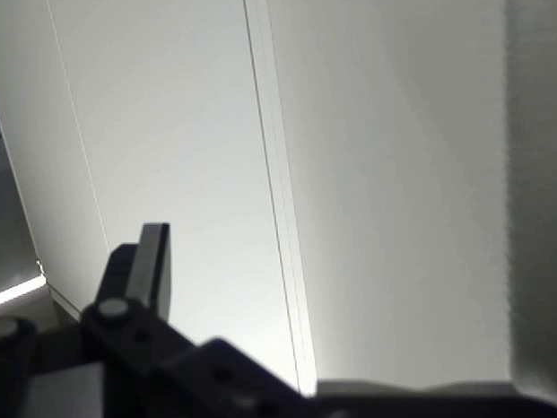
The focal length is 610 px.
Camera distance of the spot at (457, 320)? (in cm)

66.6cm

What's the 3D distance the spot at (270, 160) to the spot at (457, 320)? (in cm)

28.7cm

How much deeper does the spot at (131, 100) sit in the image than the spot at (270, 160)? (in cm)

23.2cm

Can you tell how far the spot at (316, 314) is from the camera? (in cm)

83.3cm

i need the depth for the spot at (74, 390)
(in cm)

10.9cm

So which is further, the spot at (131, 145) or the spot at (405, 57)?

The spot at (131, 145)

